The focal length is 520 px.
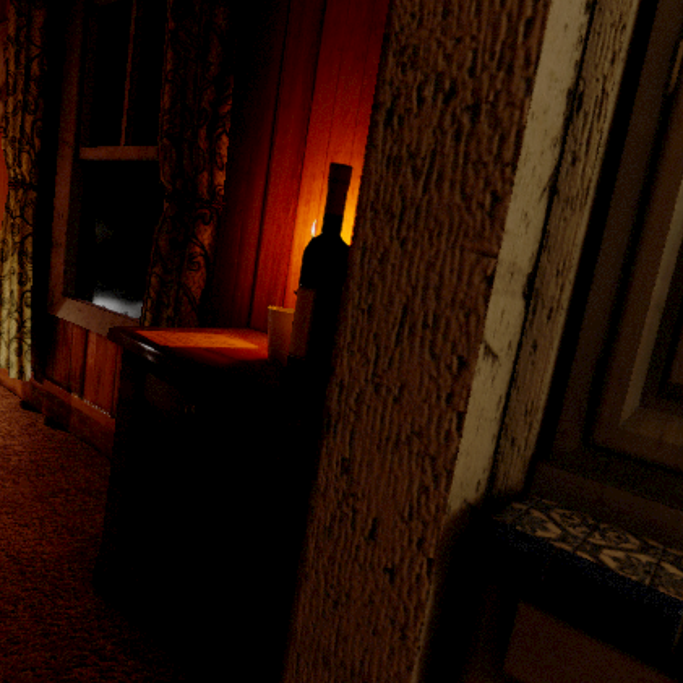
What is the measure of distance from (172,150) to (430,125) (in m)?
1.48

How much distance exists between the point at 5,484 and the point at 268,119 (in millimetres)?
1793

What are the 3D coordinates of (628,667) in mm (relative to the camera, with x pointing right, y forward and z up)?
(296, 518, -336)

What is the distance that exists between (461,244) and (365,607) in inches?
20.5

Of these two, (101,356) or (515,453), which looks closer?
(515,453)

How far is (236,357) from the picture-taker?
131 cm

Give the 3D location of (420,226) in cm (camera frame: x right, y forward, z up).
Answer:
(10, 67, 15)

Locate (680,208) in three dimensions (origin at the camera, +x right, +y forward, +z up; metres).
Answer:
(0.42, 0.64, 0.16)

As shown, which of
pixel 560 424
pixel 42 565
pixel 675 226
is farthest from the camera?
pixel 42 565

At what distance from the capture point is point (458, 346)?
64cm

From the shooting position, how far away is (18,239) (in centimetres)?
277

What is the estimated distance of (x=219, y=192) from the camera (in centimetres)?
182

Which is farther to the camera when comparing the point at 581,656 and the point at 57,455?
the point at 57,455

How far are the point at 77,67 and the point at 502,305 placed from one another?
9.23ft

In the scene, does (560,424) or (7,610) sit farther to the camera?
(7,610)

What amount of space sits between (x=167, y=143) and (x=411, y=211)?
1506 mm

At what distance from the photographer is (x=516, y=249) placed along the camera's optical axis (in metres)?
0.64

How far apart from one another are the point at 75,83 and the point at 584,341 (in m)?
2.85

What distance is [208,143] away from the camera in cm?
177

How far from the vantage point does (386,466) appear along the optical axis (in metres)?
0.71

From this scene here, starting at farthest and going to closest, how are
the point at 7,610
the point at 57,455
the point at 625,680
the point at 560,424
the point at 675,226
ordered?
the point at 57,455
the point at 7,610
the point at 560,424
the point at 675,226
the point at 625,680

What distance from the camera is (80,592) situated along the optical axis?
1.57 meters

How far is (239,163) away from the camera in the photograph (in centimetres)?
192
